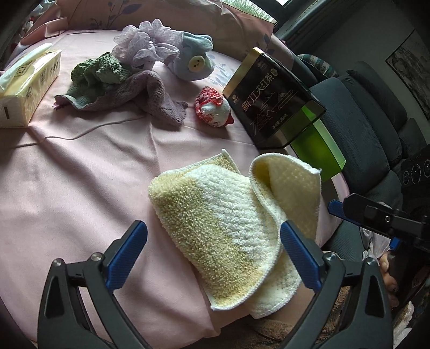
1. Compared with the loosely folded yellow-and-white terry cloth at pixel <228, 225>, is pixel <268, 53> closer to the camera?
No.
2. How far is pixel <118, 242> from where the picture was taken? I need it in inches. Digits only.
3.0
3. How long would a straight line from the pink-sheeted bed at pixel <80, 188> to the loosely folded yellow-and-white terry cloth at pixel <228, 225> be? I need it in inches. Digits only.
5.2
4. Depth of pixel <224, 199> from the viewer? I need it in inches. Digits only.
5.3
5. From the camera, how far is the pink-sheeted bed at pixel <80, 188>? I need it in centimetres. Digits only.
10.7
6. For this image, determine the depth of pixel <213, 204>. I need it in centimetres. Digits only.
12.8
